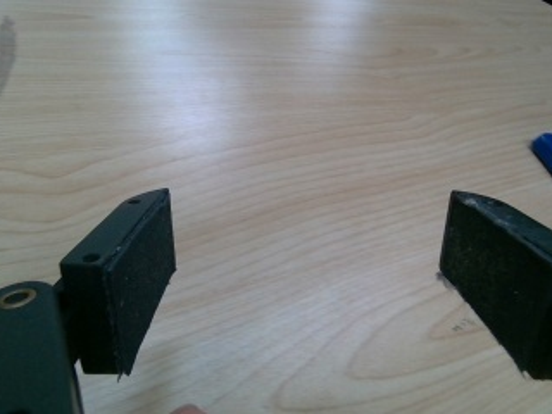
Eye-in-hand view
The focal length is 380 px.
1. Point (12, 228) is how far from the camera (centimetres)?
14.0 centimetres
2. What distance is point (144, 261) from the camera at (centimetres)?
7.8 centimetres
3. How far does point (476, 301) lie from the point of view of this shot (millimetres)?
85 millimetres
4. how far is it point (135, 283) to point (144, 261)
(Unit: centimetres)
0.6 centimetres
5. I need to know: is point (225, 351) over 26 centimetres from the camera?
nope
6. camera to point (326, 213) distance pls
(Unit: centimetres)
18.0 centimetres
